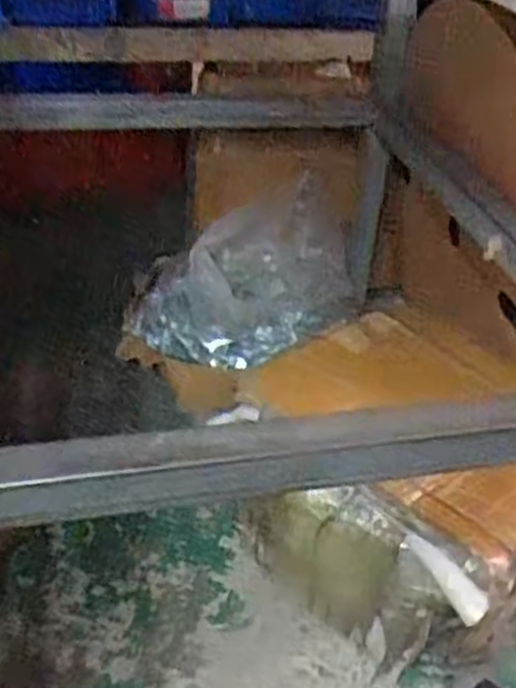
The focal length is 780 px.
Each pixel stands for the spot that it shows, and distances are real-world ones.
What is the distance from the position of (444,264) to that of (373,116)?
0.738ft

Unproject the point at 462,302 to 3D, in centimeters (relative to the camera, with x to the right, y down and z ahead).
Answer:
(27.0, -5.4, 102.2)

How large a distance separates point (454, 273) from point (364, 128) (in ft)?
0.792

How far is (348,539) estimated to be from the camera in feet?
1.857

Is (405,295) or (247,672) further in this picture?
(405,295)

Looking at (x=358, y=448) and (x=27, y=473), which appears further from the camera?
(x=358, y=448)

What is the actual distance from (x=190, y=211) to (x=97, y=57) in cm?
22.0

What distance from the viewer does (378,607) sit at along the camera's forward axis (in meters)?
0.582

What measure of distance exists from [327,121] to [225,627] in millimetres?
552

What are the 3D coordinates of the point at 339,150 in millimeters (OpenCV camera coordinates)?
(92, -219, 885)

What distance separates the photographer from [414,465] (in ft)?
1.364

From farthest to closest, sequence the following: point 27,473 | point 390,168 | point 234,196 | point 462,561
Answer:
1. point 234,196
2. point 390,168
3. point 462,561
4. point 27,473

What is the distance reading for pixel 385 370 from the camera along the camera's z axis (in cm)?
68.9

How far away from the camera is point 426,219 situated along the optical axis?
927mm

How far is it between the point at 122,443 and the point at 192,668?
0.308m

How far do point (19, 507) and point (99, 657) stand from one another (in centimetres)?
30.9

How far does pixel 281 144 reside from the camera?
0.903m

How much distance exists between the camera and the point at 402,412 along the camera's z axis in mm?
428

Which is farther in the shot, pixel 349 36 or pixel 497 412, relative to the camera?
pixel 349 36

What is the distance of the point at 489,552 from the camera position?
51.7 centimetres

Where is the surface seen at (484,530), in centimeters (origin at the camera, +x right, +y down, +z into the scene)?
(15.7, 13.0, 53.0)

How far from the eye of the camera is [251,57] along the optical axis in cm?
90.2

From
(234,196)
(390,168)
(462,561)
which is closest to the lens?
(462,561)
